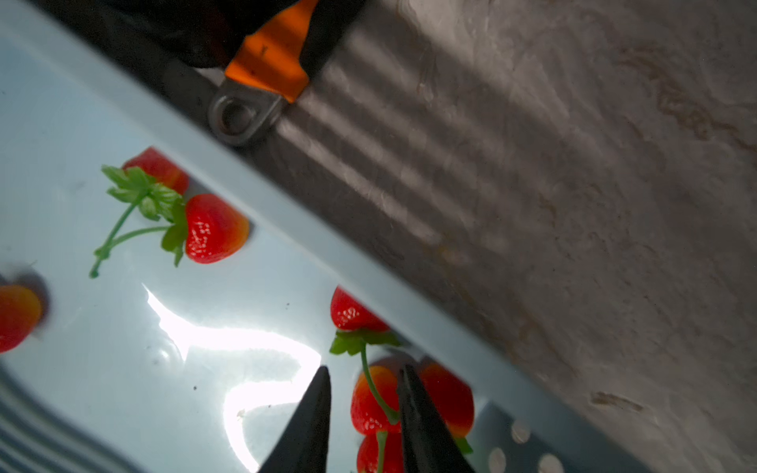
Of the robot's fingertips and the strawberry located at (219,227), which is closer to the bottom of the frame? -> The robot's fingertips.
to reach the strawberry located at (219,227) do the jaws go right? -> No.
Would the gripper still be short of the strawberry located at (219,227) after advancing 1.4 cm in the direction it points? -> Yes.
